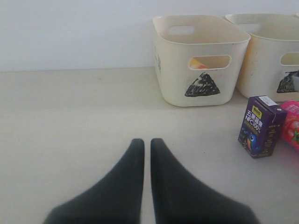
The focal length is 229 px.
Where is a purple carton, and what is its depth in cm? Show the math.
Location: (260, 126)
Edges: (254, 157), (270, 98)
Apparent size = √((270 − 254)² + (157 − 98)²) = 61 px
Actual size ≈ 9.8 cm
Distance = focal length × actual size / apparent size = 229 × 9.8 / 61 = 36.8 cm
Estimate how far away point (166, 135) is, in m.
0.423
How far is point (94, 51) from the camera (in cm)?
66.0
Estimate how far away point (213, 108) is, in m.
0.499
